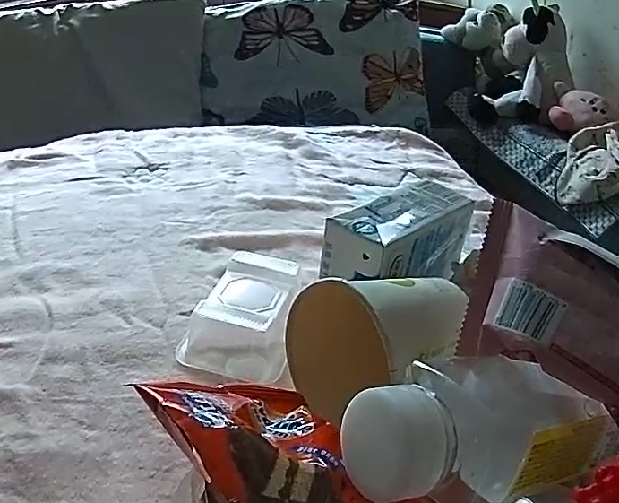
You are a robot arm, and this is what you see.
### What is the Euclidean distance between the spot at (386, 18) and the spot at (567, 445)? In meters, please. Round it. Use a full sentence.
The direct distance between the spot at (386, 18) and the spot at (567, 445) works out to 1.27 m.

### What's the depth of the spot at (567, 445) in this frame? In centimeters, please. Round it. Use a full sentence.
The estimated depth of the spot at (567, 445) from the camera is 19 cm.

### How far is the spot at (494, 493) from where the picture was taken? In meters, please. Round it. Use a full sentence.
In this image, the depth of the spot at (494, 493) is roughly 0.19 m.

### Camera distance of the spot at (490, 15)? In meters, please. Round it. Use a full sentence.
The z-distance from the camera to the spot at (490, 15) is 1.41 m.

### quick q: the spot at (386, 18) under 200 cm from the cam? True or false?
True.

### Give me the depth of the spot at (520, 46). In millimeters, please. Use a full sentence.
The spot at (520, 46) lies at roughly 1317 mm from the camera.

